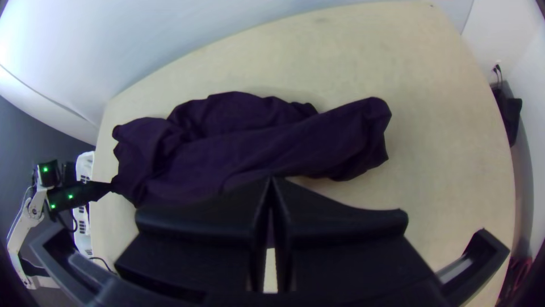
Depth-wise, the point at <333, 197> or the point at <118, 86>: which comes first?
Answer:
Between the point at <333, 197> and the point at <118, 86>, the lens is nearest to the point at <333, 197>.
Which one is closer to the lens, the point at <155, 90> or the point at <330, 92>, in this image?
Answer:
For the point at <155, 90> versus the point at <330, 92>, closer to the camera is the point at <330, 92>.
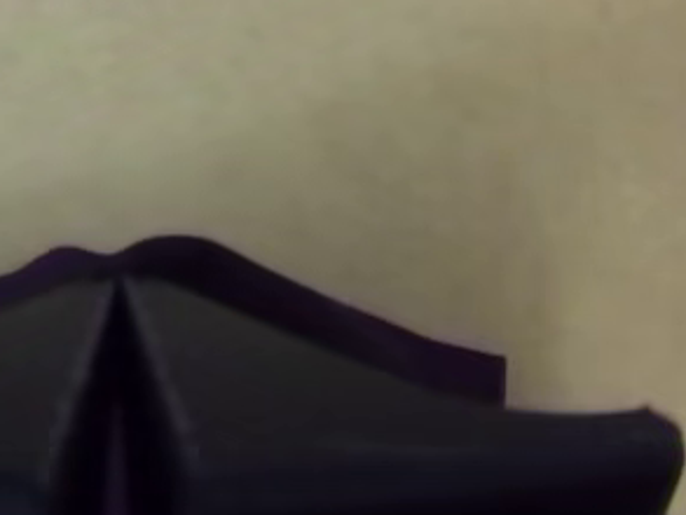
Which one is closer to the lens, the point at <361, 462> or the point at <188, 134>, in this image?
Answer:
For the point at <361, 462> versus the point at <188, 134>, closer to the camera is the point at <361, 462>.
